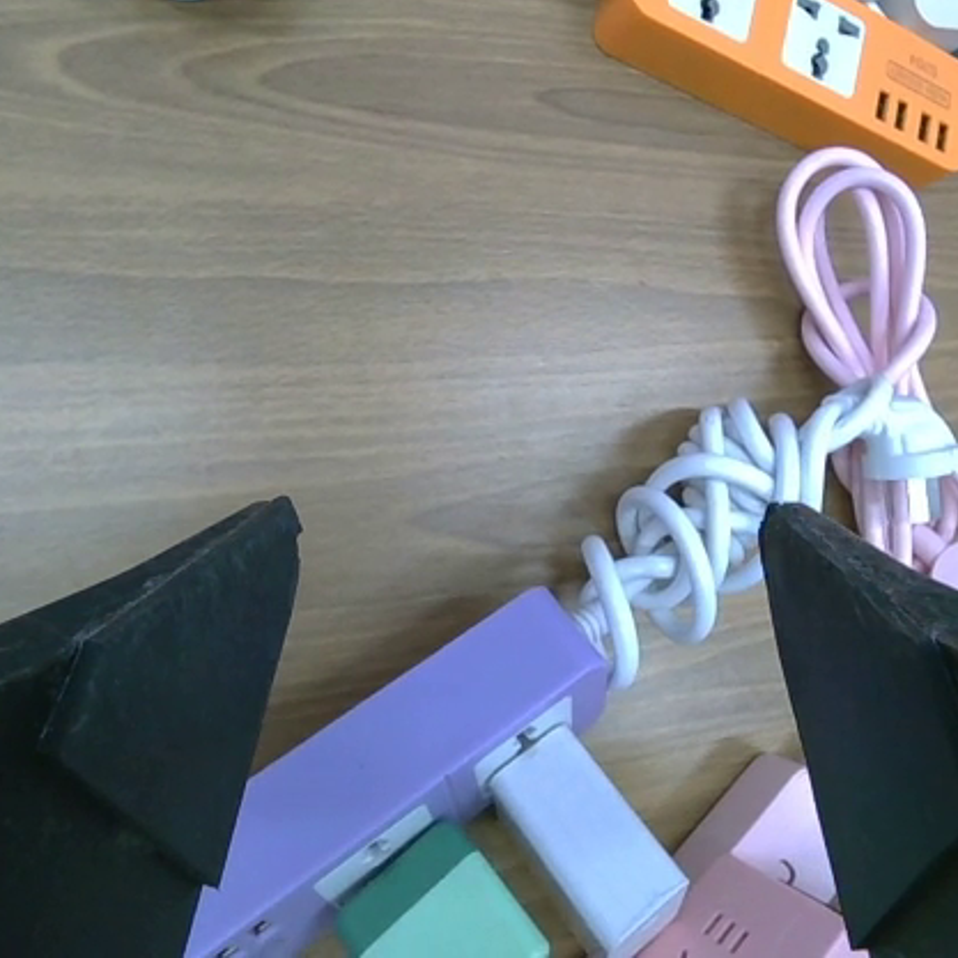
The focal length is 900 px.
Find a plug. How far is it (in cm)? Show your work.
Location: (616, 878)
Edges: (546, 872), (630, 811)
Span in pixels = sqrt((630 - 546)^2 + (872 - 811)^2) = 104 px
Real span: about 2.8 cm
Distance = focal length * real span / span in pixels = 900 * 2.8 / 104 = 24.2 cm
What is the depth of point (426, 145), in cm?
30.7
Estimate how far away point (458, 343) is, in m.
0.306
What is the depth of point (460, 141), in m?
0.312
